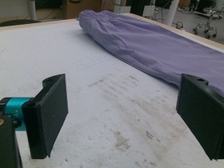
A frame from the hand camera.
Seen from the camera, of the shorts at (162, 48) and pixel (201, 13) the further one is pixel (201, 13).
Pixel (175, 50) lies at roughly 371 mm from the camera.
Along the camera's viewing axis, pixel (55, 54) is 287 mm out.
Of pixel (218, 39) and pixel (141, 113), the shallower in depth is pixel (141, 113).
The distance from the camera to pixel (134, 18) is 425 mm.
